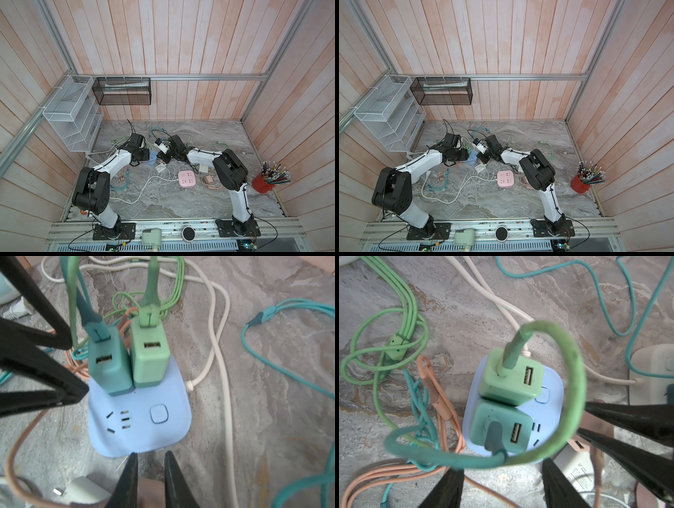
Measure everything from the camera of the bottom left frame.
tool tip to the blue socket at (139, 428) along axis ... 3.2 cm
the teal plug at (109, 369) left or right of hand ... left
hand lateral shift for the blue socket at (139, 428) ... 0.6 cm to the left
